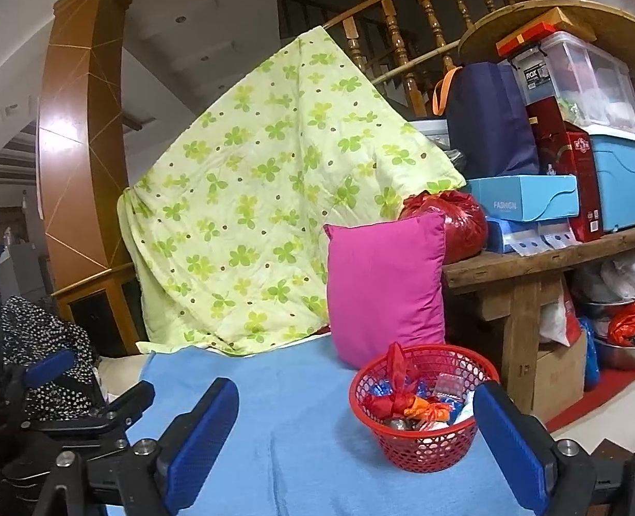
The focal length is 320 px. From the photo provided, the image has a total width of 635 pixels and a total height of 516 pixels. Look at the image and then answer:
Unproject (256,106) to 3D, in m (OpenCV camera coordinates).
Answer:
(-0.296, -0.708, 1.345)

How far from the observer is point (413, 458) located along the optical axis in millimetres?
389

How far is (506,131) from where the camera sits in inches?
27.46

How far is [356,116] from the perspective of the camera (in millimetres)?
1096

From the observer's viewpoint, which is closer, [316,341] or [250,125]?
[316,341]

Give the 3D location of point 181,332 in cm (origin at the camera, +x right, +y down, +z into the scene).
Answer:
(-62.3, 32.0, 131.5)

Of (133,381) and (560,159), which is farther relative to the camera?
(133,381)

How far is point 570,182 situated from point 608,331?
29.97 inches

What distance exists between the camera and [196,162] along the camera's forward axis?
135.6cm

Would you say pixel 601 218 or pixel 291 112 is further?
pixel 291 112

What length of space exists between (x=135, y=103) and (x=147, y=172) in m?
2.592

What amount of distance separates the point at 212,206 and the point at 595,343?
1737mm

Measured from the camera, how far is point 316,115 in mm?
1164

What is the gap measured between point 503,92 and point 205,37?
319.1 cm

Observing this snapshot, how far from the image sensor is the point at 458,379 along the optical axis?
1.664ft

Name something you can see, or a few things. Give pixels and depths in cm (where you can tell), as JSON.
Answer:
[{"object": "red mesh basket", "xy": [420, 448]}, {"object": "pink cushion", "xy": [384, 288], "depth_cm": 64.0}, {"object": "wooden bench", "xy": [580, 257], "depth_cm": 61.5}, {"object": "blue blanket", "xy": [307, 443], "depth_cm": 54.4}]

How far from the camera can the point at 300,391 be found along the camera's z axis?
0.743 meters

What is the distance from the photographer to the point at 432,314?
585 mm
